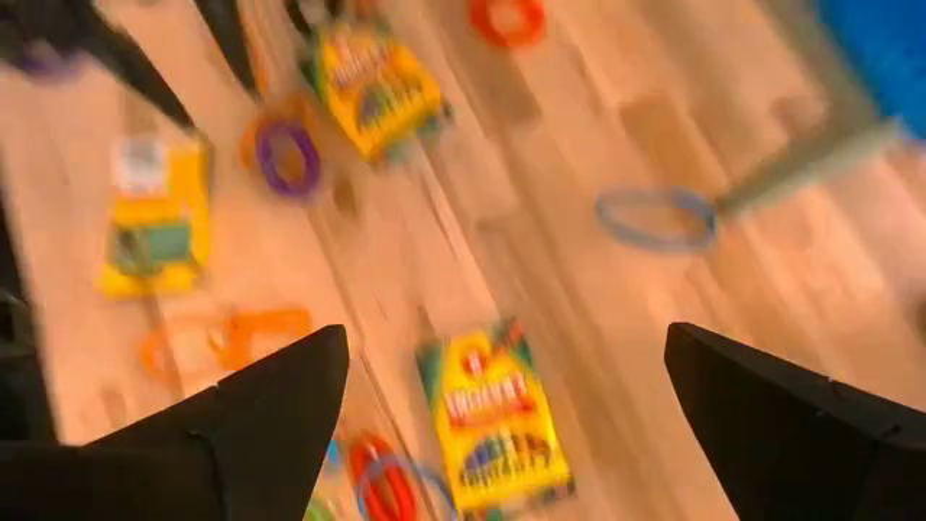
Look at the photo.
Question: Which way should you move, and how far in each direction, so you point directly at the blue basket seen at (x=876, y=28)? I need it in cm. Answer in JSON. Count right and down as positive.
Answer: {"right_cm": 25.9, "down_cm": -9.1}

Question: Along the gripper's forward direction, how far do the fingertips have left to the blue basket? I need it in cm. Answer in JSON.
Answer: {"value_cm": 25.0}

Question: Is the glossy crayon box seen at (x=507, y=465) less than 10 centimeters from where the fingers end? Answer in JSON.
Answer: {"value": false}

